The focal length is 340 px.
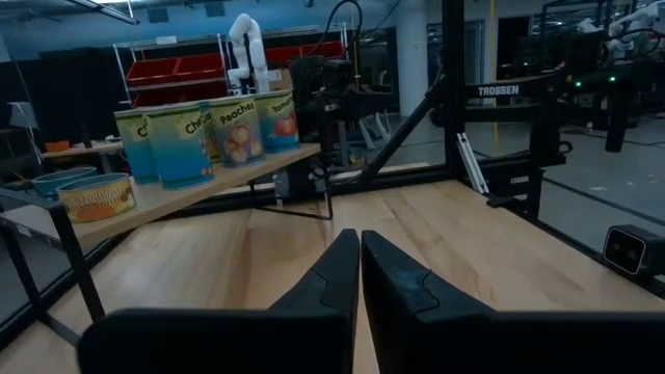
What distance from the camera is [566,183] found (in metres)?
2.804

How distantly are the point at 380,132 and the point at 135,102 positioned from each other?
8.264 ft

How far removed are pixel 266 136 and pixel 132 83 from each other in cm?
366.0

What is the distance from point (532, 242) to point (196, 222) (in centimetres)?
62.0

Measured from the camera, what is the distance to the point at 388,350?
7.7 centimetres

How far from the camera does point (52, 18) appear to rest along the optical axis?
347.5cm

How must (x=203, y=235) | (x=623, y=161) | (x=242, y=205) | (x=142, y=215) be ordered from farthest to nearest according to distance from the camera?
(x=623, y=161) > (x=242, y=205) > (x=203, y=235) > (x=142, y=215)

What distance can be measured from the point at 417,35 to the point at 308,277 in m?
5.041

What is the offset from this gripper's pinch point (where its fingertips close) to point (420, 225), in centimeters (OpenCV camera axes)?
(13.7, 4.1, 46.8)

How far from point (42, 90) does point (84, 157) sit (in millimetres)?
881

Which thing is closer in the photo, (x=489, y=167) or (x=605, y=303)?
(x=605, y=303)

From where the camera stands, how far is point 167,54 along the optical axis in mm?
3817

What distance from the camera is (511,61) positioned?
3849mm

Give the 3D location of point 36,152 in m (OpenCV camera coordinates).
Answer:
(-2.935, -0.380, 3.277)

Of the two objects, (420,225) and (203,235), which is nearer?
(420,225)

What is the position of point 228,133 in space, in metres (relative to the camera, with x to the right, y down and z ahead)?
(-0.154, -0.083, 0.485)

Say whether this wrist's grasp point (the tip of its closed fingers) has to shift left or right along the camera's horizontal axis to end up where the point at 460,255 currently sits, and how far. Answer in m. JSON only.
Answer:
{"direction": "right", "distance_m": 0.168}

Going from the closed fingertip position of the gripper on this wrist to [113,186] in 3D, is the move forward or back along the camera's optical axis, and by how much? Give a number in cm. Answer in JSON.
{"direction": "forward", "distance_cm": 23.1}

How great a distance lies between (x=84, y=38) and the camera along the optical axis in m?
3.575

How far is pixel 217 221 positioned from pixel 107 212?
0.370 m

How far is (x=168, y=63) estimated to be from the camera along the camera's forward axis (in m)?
3.544

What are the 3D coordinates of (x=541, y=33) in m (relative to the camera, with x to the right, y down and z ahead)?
(2.311, -1.753, 3.714)

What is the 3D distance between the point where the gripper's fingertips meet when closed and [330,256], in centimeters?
2.8

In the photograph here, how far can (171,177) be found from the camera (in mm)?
413

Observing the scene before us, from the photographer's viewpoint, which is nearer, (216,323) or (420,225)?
(216,323)

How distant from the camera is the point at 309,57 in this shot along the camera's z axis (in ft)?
2.144

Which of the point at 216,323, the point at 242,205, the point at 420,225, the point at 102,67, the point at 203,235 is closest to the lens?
the point at 216,323
